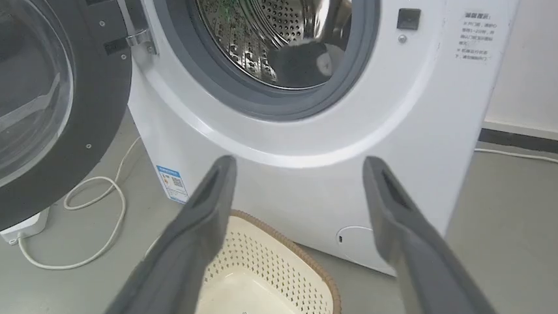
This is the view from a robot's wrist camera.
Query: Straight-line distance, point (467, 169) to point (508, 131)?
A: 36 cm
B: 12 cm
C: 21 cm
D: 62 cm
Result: D
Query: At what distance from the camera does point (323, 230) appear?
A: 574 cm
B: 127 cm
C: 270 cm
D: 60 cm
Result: D
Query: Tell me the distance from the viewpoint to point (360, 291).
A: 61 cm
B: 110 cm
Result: A
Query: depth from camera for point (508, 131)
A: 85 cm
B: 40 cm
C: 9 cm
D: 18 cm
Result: A
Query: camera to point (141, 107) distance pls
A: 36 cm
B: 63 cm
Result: B
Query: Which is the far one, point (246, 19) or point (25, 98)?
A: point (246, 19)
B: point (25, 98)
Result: A
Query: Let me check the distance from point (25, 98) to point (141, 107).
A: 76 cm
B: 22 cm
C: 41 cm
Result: B
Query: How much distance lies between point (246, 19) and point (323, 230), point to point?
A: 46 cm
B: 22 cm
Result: A
